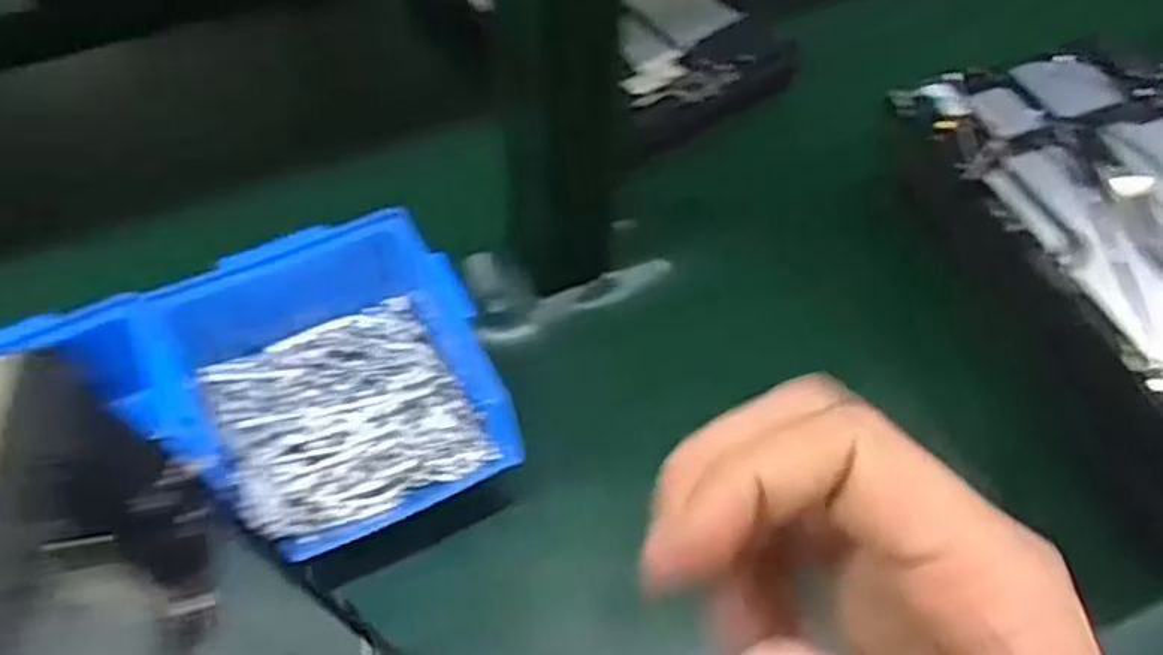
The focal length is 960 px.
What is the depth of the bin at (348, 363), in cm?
43.4
